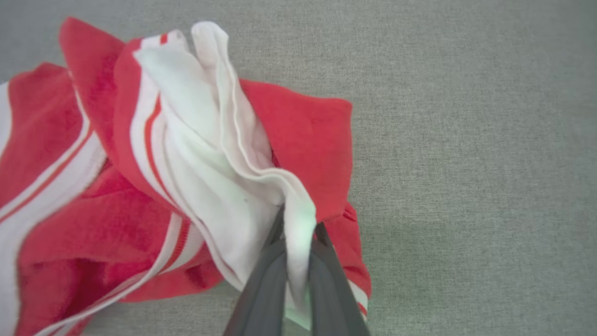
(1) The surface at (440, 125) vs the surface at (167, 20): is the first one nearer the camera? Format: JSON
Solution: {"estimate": true}
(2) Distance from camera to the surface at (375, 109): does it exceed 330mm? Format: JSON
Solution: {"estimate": false}
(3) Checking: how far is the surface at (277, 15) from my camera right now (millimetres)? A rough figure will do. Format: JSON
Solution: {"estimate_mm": 188}
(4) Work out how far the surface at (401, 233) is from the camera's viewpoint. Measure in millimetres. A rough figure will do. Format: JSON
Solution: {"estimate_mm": 138}
